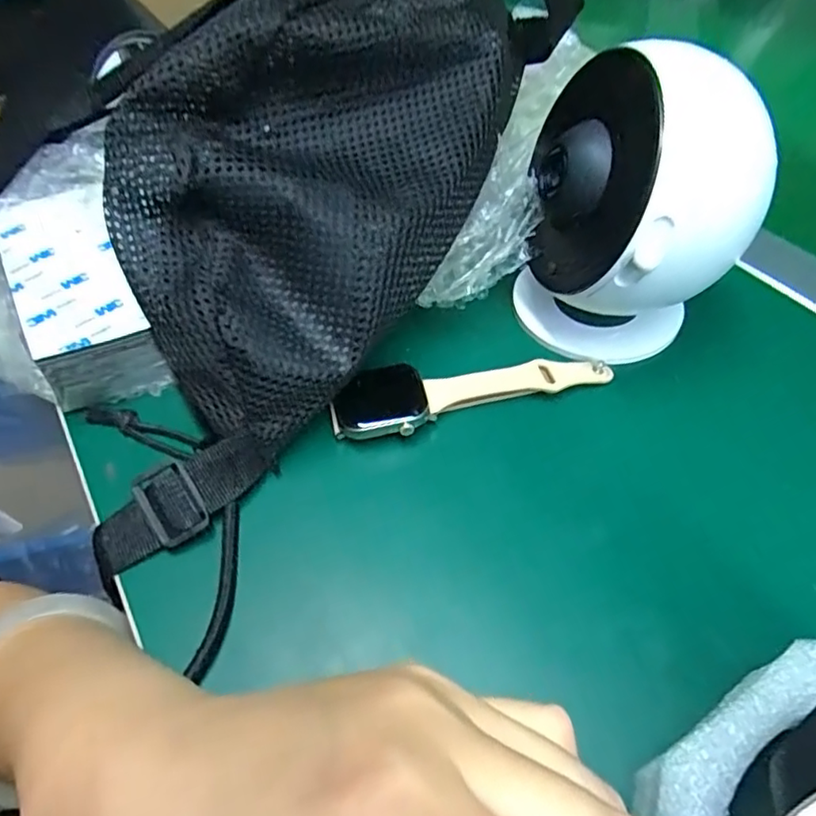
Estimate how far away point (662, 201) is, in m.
0.22
